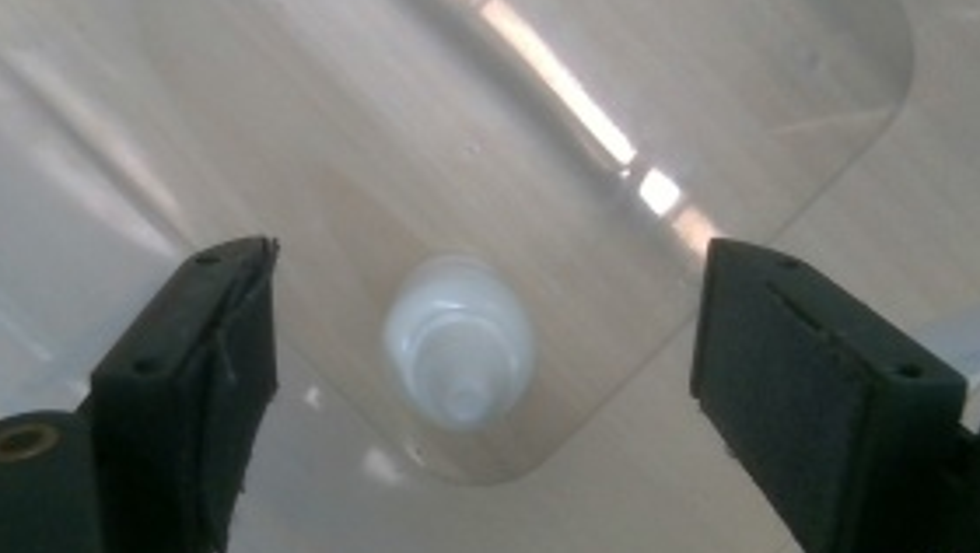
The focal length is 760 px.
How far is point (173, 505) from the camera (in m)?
0.07
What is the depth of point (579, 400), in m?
0.21
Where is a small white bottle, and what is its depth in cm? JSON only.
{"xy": [460, 334], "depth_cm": 20.6}
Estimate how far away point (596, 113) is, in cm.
20.1
